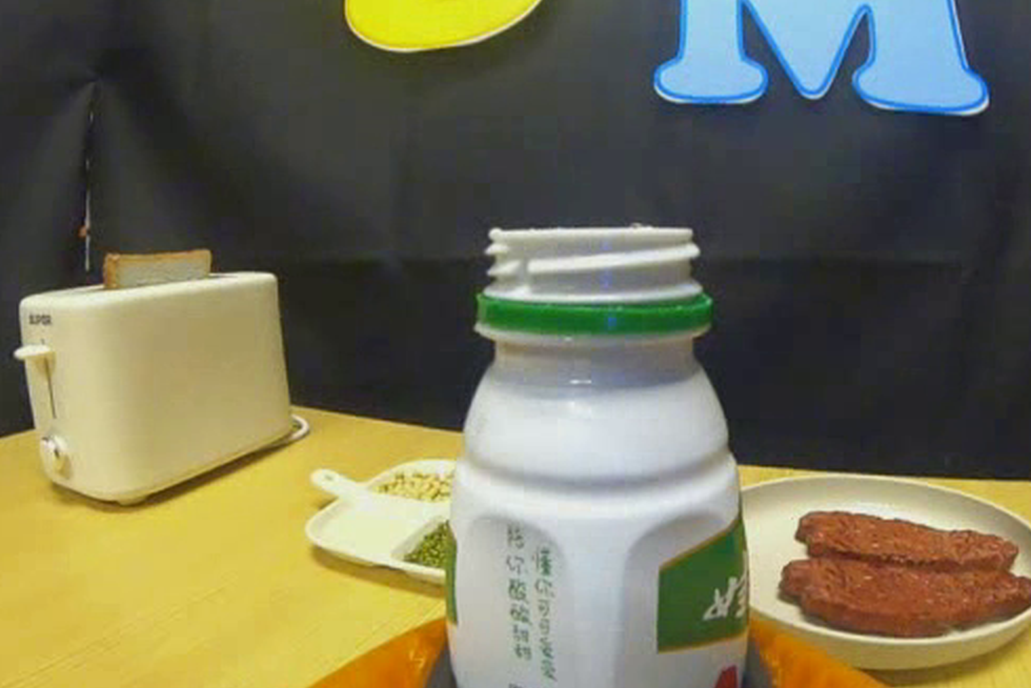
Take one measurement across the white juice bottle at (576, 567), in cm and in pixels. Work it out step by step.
Real span ≈ 4.6 cm
Opposite edges: (452, 571), (744, 563)
Span in the image = √((744 − 452)² + (571 − 563)²) = 292 px
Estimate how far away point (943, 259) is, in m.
0.618
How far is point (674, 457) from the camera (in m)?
0.097
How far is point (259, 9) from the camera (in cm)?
72.9
